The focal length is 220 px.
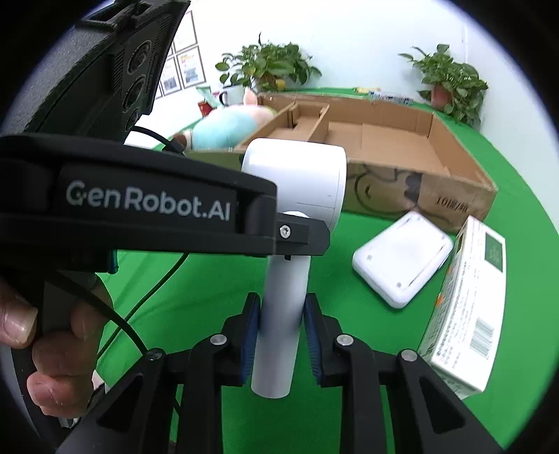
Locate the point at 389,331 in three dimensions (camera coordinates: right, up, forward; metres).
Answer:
(0.085, -0.071, 0.143)

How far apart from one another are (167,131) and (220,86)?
0.70 metres

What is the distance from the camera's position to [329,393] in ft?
0.39

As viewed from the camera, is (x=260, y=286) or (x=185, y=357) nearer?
(x=185, y=357)

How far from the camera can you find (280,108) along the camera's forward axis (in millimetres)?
459

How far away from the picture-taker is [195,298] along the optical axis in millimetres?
186

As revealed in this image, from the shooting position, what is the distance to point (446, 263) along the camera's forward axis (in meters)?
0.17

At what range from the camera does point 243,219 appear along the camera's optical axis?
0.218ft

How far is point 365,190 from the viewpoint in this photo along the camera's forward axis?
203 millimetres

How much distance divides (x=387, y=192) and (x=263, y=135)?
19.4cm

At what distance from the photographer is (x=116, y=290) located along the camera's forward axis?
20.1 centimetres

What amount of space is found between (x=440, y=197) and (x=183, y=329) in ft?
0.92

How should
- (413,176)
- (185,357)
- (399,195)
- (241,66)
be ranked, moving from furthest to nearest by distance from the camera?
1. (241,66)
2. (399,195)
3. (413,176)
4. (185,357)

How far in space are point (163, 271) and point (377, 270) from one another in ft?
0.71

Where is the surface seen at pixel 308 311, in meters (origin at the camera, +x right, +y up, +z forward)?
(0.013, -0.035, 0.102)

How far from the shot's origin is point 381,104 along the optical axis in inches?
14.45

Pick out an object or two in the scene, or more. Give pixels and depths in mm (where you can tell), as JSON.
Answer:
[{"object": "white printed carton", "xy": [464, 304]}, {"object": "box", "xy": [436, 195], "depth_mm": 173}]

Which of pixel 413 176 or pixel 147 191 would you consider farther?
pixel 413 176
